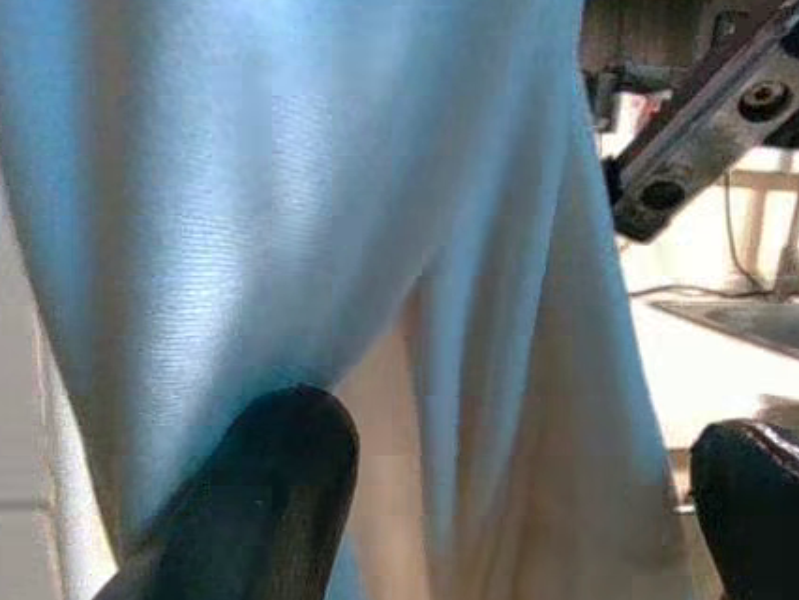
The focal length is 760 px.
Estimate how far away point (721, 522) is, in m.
0.09
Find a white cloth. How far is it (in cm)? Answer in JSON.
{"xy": [295, 145], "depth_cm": 7.9}
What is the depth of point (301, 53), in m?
0.08
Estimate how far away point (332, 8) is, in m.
0.08
